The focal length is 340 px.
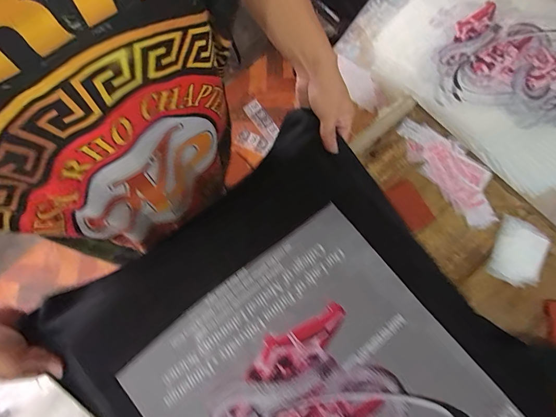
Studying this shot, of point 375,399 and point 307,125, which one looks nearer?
point 375,399

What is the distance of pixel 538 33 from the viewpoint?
2.522 ft

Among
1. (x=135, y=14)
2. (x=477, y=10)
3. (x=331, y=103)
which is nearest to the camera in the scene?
(x=135, y=14)

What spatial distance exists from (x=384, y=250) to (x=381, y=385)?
15.7 centimetres

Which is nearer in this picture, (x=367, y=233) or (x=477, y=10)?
(x=367, y=233)

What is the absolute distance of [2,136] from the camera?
203mm

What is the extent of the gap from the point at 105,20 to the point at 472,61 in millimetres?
770

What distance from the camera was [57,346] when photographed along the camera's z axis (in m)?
0.424

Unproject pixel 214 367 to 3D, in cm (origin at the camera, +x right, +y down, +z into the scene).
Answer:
(-7.4, 18.4, 39.8)

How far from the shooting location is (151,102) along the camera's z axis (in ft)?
0.948

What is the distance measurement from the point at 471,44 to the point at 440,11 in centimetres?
10.3

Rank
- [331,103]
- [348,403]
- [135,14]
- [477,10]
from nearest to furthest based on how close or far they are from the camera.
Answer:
[135,14] → [348,403] → [331,103] → [477,10]

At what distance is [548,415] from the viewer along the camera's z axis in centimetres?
40.3

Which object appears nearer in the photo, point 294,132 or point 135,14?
point 135,14

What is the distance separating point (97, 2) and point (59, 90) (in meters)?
0.058

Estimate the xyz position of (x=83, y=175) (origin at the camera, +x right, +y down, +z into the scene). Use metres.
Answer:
(-0.160, -0.027, 0.279)

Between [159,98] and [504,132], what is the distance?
2.243 feet

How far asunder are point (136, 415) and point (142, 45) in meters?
0.385

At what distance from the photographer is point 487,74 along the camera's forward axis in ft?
2.390

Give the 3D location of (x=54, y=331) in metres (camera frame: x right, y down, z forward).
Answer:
(-0.283, 0.155, 0.427)

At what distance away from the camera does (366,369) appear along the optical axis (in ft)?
1.326

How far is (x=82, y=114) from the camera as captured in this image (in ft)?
0.761

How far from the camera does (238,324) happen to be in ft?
1.340
